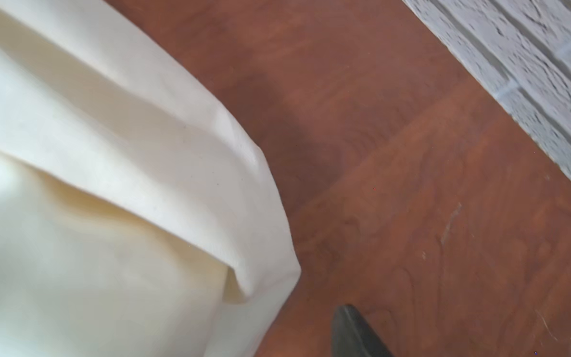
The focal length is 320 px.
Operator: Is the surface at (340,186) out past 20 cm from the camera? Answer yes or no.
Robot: Yes
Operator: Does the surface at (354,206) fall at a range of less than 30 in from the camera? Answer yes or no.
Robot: Yes
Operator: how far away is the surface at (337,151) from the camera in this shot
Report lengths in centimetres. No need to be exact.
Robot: 35 cm
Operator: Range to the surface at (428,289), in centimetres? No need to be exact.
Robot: 33 cm
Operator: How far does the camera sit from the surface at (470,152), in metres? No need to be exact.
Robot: 0.40 m
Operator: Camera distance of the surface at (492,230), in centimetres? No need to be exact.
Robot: 37 cm
